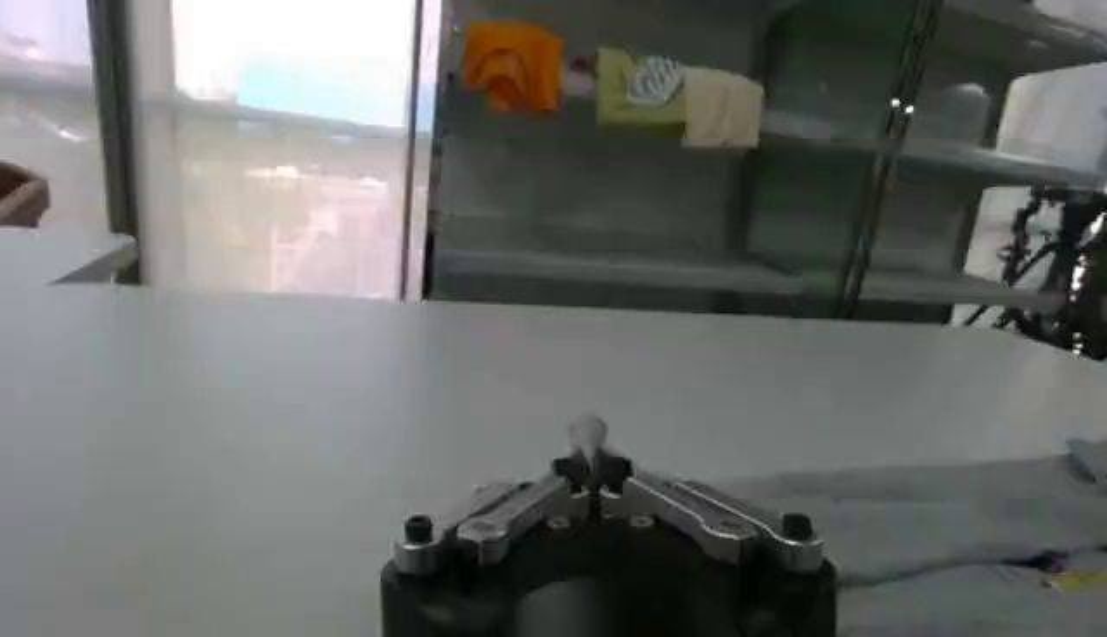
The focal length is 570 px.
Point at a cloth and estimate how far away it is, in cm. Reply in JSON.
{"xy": [512, 52], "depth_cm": 102.2}
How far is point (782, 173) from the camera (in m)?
1.597
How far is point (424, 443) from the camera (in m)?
0.322
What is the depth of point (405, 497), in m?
0.274
